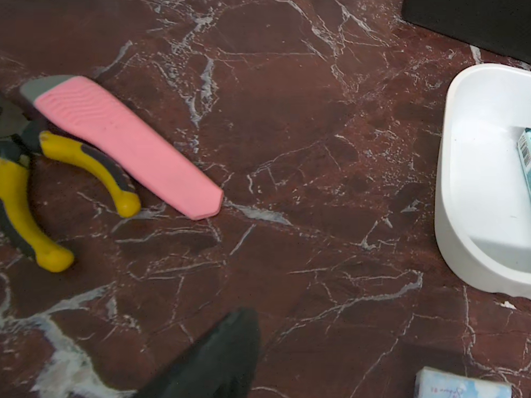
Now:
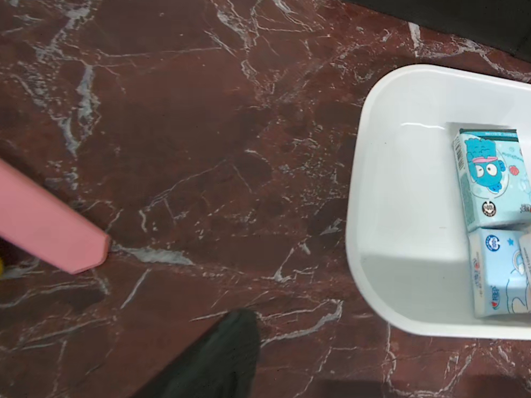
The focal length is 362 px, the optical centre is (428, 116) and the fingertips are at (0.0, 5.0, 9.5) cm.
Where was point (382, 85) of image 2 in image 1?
[459, 79]
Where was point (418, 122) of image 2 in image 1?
[485, 123]
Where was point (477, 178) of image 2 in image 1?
out of view
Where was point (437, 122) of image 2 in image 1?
[502, 125]
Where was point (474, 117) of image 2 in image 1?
out of view
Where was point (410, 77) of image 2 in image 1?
[483, 74]
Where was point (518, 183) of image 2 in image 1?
out of view
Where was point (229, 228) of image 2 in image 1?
[322, 197]
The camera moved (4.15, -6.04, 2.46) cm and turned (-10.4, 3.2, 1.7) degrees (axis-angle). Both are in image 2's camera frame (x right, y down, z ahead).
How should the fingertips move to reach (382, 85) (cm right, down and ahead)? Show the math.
In image 1: (459, 79)
Lens distortion: small
With the camera's turn undone = (459, 79) rotated by (10.4, -3.2, -1.7) degrees = (437, 10)
Disparity in y = 10 − 85 = -75 px
Pixels from centre = 10 − 116 = -106 px
Depth = (focal length × move down − pixels from centre × move ahead) / disparity = (362 × (-6.04) − (-106) × 2.46) / (-75) = (-2186.48 − (-260.76)) / (-75) = -1925.72 / (-75) = 25.7 cm
Right of the camera = (x − centre x) × depth / focal length = (382 − 428) × 25.7 / 362 = -3.3 cm
Down from the camera = (y − centre y) × depth / focal length = (85 − 116) × 25.7 / 362 = -2.2 cm
Offset = (right, down, depth) − fingertips = (-3.3, -2.2, 25.7) − (0.0, 5.0, 9.5) = (-3.3, -7.2, 16.2) cm
Would the fingertips close on that exact spot? no
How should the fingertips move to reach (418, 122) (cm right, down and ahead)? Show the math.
In image 1: (485, 123)
Lens distortion: small
With the camera's turn undone = (485, 123) rotated by (10.4, -3.2, -1.7) degrees = (464, 56)
Disparity in y = 56 − 122 = -66 px
Pixels from centre = 56 − 116 = -60 px
Depth = (focal length × move down − pixels from centre × move ahead) / disparity = (362 × (-6.04) − (-60) × 2.46) / (-66) = (-2186.48 − (-147.6)) / (-66) = -2038.88 / (-66) = 30.9 cm
Right of the camera = (x − centre x) × depth / focal length = (418 − 428) × 30.9 / 362 = -0.9 cm
Down from the camera = (y − centre y) × depth / focal length = (122 − 116) × 30.9 / 362 = 0.5 cm
Offset = (right, down, depth) − fingertips = (-0.9, 0.5, 30.9) − (0.0, 5.0, 9.5) = (-0.9, -4.5, 21.4) cm
Would the fingertips close on that exact spot? no
